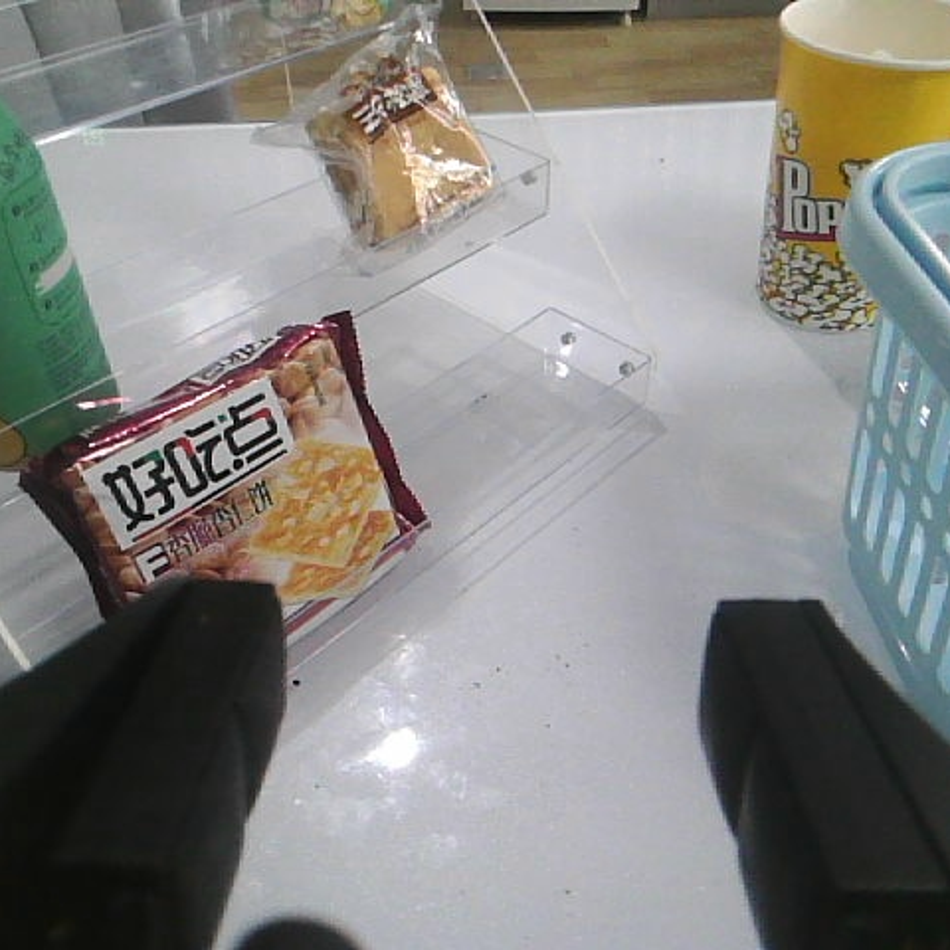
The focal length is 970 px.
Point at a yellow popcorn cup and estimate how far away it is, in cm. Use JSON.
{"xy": [883, 78], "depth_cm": 50.4}
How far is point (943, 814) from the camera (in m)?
0.075
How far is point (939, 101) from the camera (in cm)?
51.3
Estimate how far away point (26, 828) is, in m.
0.070
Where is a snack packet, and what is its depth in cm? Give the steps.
Position in the image: (254, 474)
Edge pixels: (93, 586), (381, 430)
Apparent size = √((381 − 93)² + (586 − 430)²) = 328 px
Real size ≈ 13.9 cm
Distance = focal length × real size / apparent size = 970 × 13.9 / 328 = 41.1 cm
